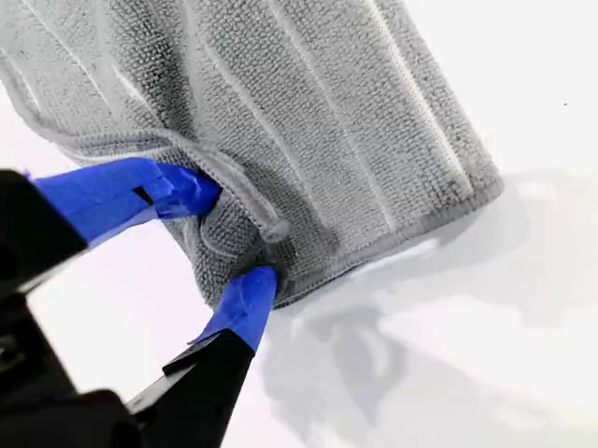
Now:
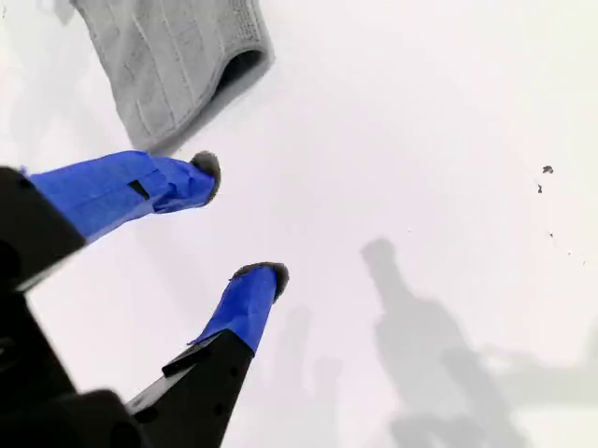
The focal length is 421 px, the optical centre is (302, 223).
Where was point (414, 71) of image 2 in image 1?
out of view
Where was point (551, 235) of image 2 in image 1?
out of view
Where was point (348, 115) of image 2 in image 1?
out of view
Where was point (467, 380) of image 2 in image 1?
out of view
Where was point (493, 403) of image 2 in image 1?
out of view
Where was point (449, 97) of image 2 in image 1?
out of view
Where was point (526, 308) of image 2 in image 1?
out of view
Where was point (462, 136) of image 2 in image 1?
out of view
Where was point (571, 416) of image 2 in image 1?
out of view
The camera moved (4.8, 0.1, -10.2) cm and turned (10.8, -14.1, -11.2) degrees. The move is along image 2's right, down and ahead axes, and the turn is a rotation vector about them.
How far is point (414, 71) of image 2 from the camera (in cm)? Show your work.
In image 1: out of view, so can't triangulate
Estimated depth ≈ 22.1 cm
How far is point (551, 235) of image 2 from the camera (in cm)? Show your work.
In image 1: out of view, so can't triangulate
Estimated depth ≈ 19.0 cm
